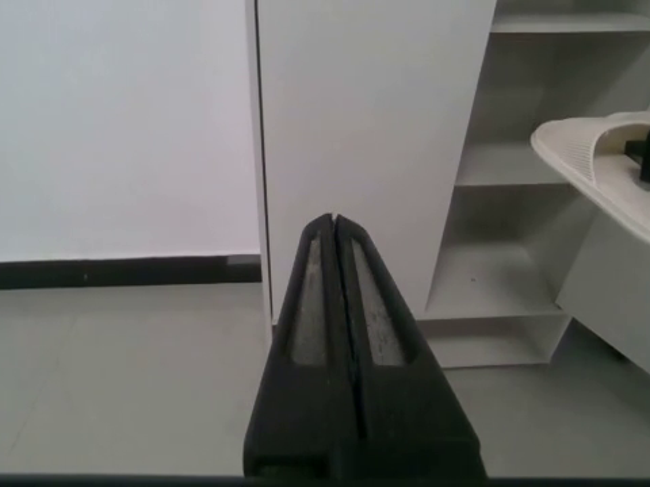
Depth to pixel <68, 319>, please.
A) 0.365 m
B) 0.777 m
B) 0.777 m
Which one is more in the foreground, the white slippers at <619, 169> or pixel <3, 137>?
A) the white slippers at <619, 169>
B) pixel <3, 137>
A) the white slippers at <619, 169>
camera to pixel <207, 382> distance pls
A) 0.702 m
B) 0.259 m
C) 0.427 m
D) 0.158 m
A) 0.702 m
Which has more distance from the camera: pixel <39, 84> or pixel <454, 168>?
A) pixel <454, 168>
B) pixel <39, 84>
B) pixel <39, 84>
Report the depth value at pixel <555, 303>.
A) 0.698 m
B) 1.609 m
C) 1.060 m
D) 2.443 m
A) 0.698 m
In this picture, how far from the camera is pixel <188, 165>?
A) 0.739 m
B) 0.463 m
A) 0.739 m
